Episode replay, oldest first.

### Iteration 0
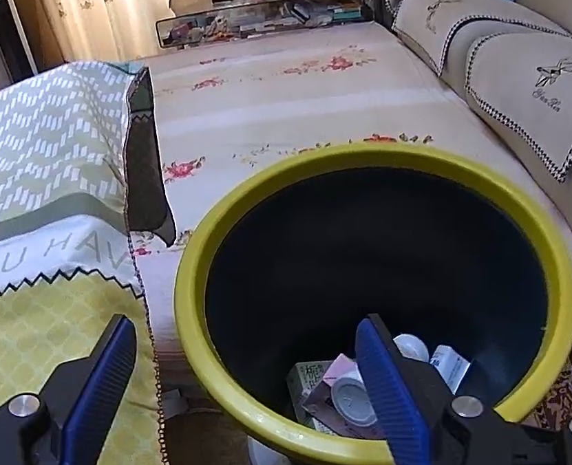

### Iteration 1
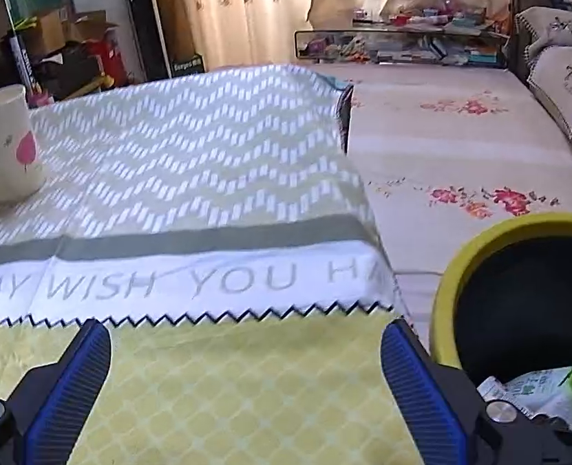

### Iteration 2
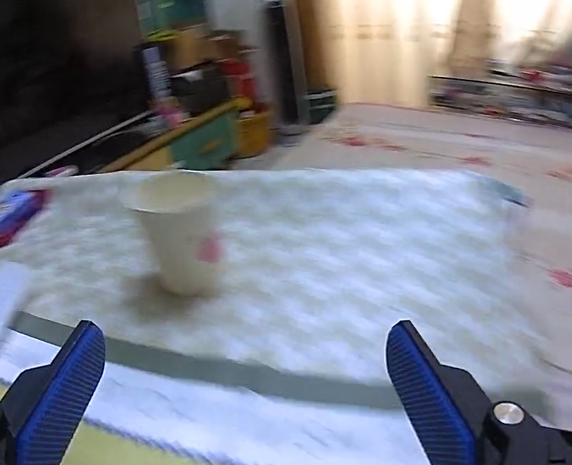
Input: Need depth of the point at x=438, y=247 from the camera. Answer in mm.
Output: About 340 millimetres.
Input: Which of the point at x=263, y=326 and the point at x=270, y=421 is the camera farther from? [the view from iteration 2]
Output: The point at x=263, y=326.
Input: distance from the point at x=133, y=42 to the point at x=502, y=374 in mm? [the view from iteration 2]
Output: About 2101 millimetres.
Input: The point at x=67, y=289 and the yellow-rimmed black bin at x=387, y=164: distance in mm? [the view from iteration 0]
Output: About 234 millimetres.
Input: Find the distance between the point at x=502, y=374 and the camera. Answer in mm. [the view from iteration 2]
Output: About 233 millimetres.
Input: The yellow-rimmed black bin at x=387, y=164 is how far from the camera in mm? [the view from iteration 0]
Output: About 310 millimetres.
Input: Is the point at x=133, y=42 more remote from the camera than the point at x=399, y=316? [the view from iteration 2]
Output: Yes.
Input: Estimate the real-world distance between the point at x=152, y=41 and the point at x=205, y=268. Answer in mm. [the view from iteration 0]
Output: About 2735 millimetres.
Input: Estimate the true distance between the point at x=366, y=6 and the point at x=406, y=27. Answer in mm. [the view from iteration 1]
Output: About 375 millimetres.
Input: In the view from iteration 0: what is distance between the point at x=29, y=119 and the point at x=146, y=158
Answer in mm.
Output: About 171 millimetres.
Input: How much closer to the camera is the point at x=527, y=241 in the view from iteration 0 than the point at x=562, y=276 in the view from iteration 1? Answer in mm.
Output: 55 millimetres.
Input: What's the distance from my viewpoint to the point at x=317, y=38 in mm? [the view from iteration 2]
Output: About 2645 millimetres.
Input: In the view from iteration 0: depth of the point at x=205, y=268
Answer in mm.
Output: About 248 millimetres.
